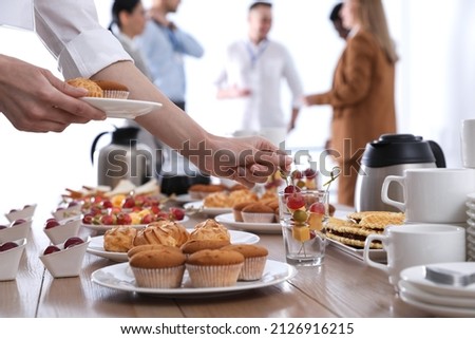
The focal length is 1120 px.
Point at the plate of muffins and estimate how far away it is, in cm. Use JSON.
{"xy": [112, 98], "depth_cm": 162.7}
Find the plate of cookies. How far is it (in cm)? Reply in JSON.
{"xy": [360, 230], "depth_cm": 163.6}
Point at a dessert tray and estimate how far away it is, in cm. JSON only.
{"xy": [127, 281], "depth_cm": 144.3}
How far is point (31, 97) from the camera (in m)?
1.551
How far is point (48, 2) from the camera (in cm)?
199.8
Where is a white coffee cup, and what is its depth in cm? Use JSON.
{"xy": [417, 247], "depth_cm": 137.1}
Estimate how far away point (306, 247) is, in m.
1.603
